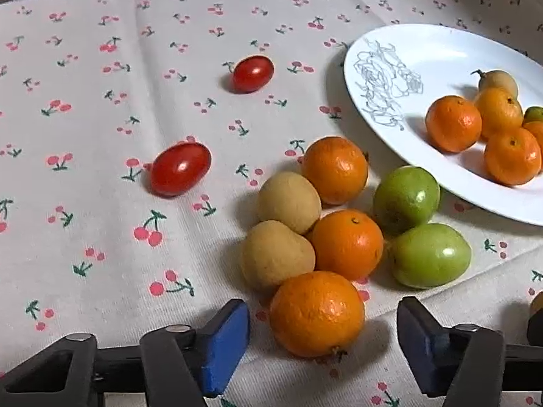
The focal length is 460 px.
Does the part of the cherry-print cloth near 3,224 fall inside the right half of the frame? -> no
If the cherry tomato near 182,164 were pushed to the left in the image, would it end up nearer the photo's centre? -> no
